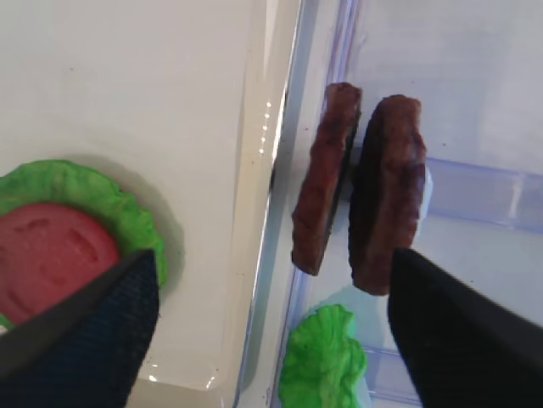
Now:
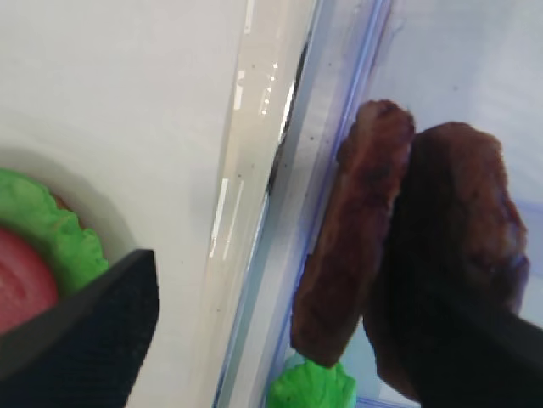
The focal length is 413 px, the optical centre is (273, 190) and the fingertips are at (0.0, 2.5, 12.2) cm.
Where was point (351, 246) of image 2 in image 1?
[319, 169]
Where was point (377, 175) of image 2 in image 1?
[334, 125]
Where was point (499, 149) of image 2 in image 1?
[417, 105]
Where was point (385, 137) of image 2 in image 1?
[340, 102]
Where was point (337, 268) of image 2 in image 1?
[310, 185]
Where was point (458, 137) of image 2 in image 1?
[391, 101]
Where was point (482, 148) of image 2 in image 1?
[404, 104]
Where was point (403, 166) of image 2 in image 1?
[351, 117]
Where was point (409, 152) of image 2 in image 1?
[355, 110]
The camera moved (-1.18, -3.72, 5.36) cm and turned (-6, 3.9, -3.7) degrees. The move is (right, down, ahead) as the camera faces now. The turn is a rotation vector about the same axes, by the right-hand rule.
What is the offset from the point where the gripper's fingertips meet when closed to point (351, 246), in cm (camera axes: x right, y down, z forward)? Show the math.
In image 1: (319, 169)
Lens distortion: small
With the camera's turn undone = (319, 169) rotated by (6, -3.9, 3.7) degrees = (294, 128)
Disparity in y = 128 − 246 = -118 px
Pixels from centre = 128 − 190 = -62 px
Depth = (focal length × move down − pixels from centre × move ahead) / disparity = (413 × (-3.72) − (-62) × 5.36) / (-118) = (-1536.36 − (-332.32)) / (-118) = -1204.04 / (-118) = 10.2 cm
Right of the camera = (x − centre x) × depth / focal length = (351 − 273) × 10.2 / 413 = 1.9 cm
Down from the camera = (y − centre y) × depth / focal length = (246 − 190) × 10.2 / 413 = 1.4 cm
Offset = (right, down, depth) − fingertips = (1.9, 1.4, 10.2) − (0.0, 2.5, 12.2) = (1.9, -1.1, -2.0) cm
Would closing now pinch that exact spot? maybe
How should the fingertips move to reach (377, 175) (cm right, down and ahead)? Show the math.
In image 1: (334, 125)
Lens distortion: small
With the camera's turn undone = (334, 125) rotated by (6, -3.9, 3.7) degrees = (312, 84)
Disparity in y = 84 − 175 = -91 px
Pixels from centre = 84 − 190 = -106 px
Depth = (focal length × move down − pixels from centre × move ahead) / disparity = (413 × (-3.72) − (-106) × 5.36) / (-91) = (-1536.36 − (-568.16)) / (-91) = -968.2 / (-91) = 10.6 cm
Right of the camera = (x − centre x) × depth / focal length = (377 − 273) × 10.6 / 413 = 2.7 cm
Down from the camera = (y − centre y) × depth / focal length = (175 − 190) × 10.6 / 413 = -0.4 cm
Offset = (right, down, depth) − fingertips = (2.7, -0.4, 10.6) − (0.0, 2.5, 12.2) = (2.7, -2.9, -1.6) cm
Would closing now pinch that exact spot? no
